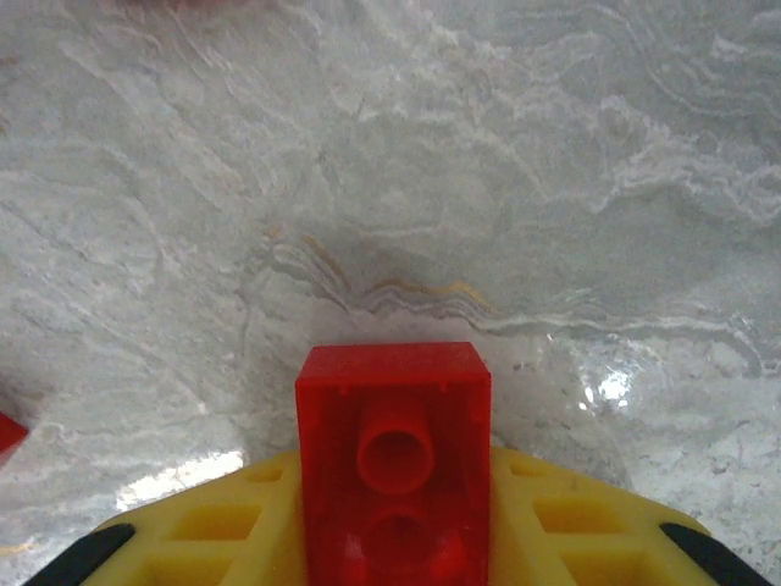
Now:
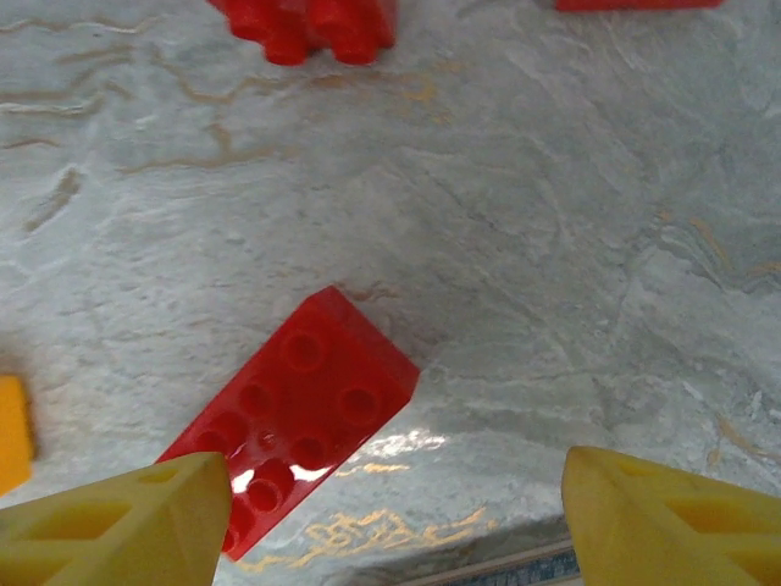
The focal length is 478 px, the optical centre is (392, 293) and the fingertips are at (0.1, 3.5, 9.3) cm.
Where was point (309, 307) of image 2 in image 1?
out of view
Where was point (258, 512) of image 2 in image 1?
out of view
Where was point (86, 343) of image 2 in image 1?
out of view
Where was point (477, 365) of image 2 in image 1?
[97, 417]
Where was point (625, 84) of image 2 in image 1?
[206, 85]
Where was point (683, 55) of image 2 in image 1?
[264, 51]
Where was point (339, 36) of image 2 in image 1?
out of view
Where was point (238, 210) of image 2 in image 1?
out of view
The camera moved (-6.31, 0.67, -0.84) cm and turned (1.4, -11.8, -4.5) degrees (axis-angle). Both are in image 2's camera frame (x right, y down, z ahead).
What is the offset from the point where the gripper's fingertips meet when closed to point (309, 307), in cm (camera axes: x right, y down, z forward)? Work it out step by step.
Match in image 1: out of view, so can't triangulate
Estimated depth ≈ 10.1 cm
Right of the camera = (x - centre x) * depth / focal length = (309 - 392) * 10.1 / 478 = -1.8 cm
Down from the camera = (y - centre y) * depth / focal length = (307 - 293) * 10.1 / 478 = 0.3 cm
Offset = (right, down, depth) - fingertips = (-1.8, 0.3, 10.1) - (0.1, 3.5, 9.3) = (-1.9, -3.2, 0.8) cm
Between the fingers? no
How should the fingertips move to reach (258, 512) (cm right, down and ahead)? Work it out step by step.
Match in image 1: out of view, so can't triangulate
Estimated depth ≈ 10.9 cm
Right of the camera = (x - centre x) * depth / focal length = (258 - 392) * 10.9 / 478 = -3.1 cm
Down from the camera = (y - centre y) * depth / focal length = (512 - 293) * 10.9 / 478 = 5.0 cm
Offset = (right, down, depth) - fingertips = (-3.1, 5.0, 10.9) - (0.1, 3.5, 9.3) = (-3.2, 1.5, 1.6) cm
Between the fingers? no
